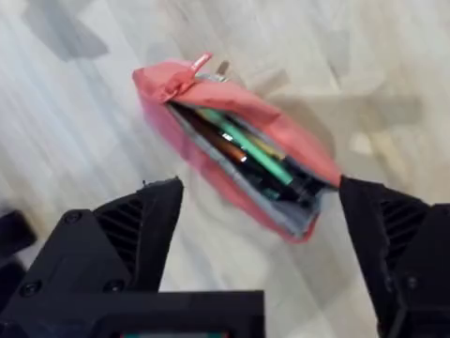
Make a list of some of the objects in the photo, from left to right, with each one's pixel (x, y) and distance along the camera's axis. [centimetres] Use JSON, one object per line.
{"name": "red pencil case", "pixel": [164, 85], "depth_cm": 28.5}
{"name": "green pen", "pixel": [216, 117], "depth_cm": 33.8}

